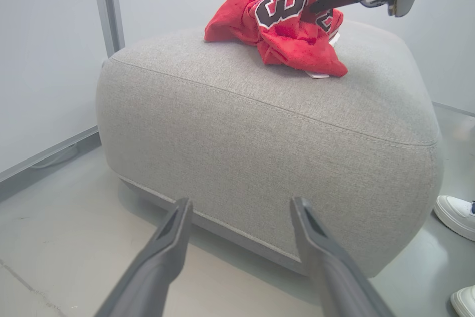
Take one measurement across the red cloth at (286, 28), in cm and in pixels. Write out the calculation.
Real size ≈ 17.7 cm
Endpoints: (214, 16), (330, 36)
Apparent size = √((330 - 214)² + (36 - 16)²) = 118 px
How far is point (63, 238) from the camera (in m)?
0.487
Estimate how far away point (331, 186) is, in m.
0.287
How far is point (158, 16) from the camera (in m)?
0.761
